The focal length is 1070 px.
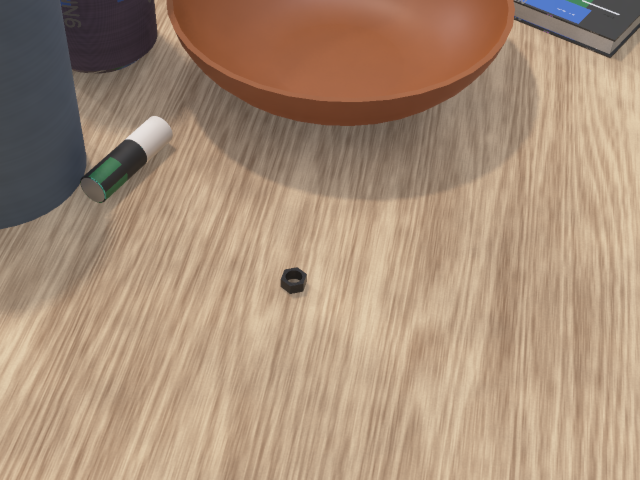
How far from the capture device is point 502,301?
43.8 centimetres

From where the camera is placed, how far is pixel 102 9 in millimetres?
508

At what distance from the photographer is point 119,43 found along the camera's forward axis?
52.5 centimetres

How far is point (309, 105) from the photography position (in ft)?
1.522

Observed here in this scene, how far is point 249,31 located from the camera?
21.93 inches

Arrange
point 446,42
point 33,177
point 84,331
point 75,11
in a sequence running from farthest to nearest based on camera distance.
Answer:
point 446,42 > point 75,11 > point 33,177 > point 84,331

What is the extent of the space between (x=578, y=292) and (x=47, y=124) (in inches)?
9.06

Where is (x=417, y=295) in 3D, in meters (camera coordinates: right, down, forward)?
(0.040, 0.023, 0.440)

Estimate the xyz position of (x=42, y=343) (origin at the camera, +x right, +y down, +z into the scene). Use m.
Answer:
(-0.108, 0.040, 0.417)

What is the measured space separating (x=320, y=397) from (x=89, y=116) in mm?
198

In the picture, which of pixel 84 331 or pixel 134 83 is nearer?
pixel 84 331

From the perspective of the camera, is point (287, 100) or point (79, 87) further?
point (79, 87)

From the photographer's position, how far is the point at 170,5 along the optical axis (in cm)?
50.8

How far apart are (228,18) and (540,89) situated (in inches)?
6.44

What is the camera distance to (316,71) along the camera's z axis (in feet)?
1.769

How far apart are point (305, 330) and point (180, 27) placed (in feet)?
0.553

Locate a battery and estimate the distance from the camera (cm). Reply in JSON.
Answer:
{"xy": [126, 159], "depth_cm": 47.5}

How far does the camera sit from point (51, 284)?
0.439 metres
